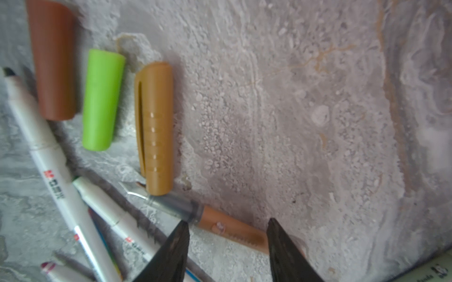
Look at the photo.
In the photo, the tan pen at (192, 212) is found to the left of the gripper.
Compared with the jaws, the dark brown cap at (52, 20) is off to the left.
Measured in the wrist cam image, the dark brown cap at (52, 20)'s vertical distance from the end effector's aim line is 9.8 centimeters up.
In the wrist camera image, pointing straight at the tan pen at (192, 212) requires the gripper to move up.
